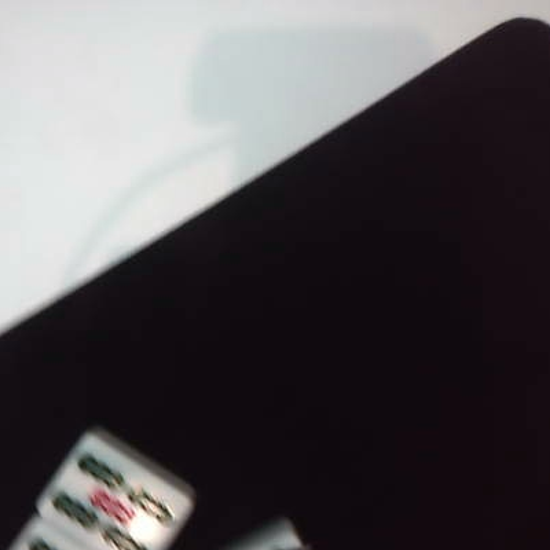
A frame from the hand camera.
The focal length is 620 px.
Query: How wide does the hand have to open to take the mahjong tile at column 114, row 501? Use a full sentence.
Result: To grasp the mahjong tile at column 114, row 501, the gripper must open about 45 mm.
